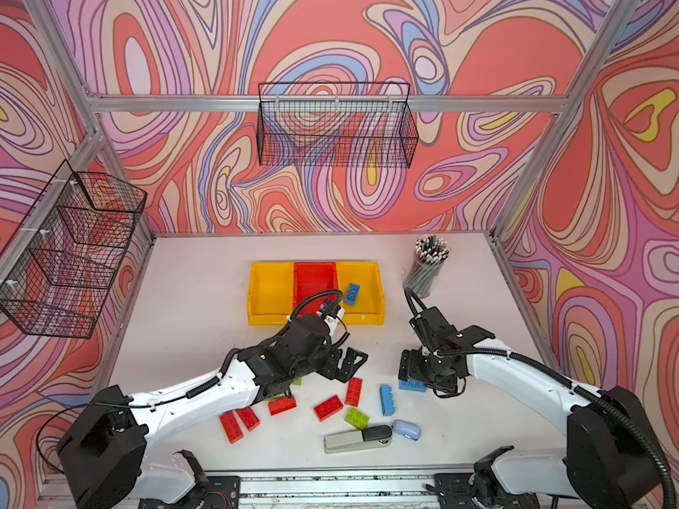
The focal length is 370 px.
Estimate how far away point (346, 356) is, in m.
0.719
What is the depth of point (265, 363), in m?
0.590
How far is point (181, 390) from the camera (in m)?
0.489
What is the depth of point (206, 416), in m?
0.517
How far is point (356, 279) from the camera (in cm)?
110.4
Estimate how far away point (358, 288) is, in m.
1.076
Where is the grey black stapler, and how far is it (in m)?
(366, 437), 0.775 m
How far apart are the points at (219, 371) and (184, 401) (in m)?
0.074
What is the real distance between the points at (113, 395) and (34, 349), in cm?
44.9
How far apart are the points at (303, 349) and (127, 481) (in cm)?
30.0
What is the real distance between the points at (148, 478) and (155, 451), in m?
0.051
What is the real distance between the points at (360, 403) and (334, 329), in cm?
25.9
